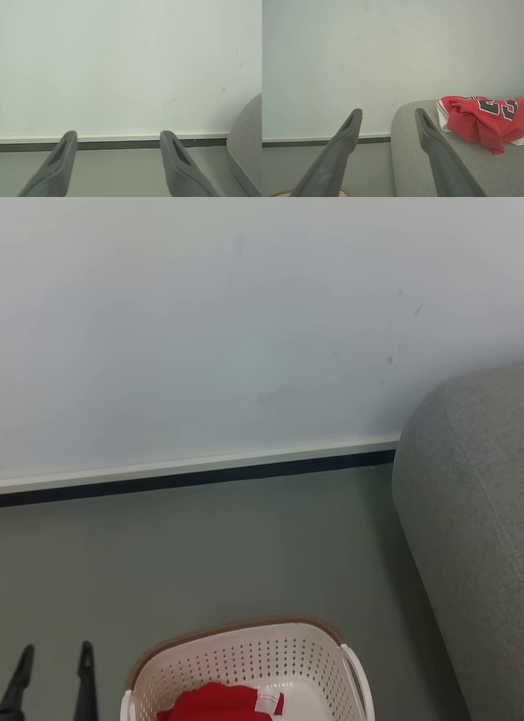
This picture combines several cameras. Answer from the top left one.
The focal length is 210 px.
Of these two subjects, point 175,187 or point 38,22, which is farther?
point 38,22

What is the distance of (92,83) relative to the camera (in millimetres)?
664

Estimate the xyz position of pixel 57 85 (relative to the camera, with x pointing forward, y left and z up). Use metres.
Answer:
(0.647, 0.228, 0.039)

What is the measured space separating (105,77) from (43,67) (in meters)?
0.18

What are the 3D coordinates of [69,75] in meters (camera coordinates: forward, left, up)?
(0.640, 0.186, 0.069)

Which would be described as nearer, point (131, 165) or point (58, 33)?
point (58, 33)

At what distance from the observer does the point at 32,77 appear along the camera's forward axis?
0.62 meters

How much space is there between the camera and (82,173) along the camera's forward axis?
671 mm

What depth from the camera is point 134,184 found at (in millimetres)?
654

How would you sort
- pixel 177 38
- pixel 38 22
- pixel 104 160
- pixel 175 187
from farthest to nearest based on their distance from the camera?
pixel 104 160
pixel 177 38
pixel 38 22
pixel 175 187

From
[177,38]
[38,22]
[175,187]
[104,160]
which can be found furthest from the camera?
[104,160]

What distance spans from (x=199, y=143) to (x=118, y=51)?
492 mm

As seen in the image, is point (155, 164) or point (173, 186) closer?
point (173, 186)

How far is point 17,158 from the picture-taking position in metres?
0.69

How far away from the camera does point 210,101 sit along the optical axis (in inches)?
30.08

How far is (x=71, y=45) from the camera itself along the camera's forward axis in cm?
60.6

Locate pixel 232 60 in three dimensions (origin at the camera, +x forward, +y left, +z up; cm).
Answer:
(71.0, -32.8, 11.9)

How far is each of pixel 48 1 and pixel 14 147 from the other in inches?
19.22

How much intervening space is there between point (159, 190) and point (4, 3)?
68.7 centimetres

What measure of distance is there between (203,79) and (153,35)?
0.748 feet

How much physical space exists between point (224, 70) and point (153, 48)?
256mm

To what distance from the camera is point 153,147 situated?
31.98 inches

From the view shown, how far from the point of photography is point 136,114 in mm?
736
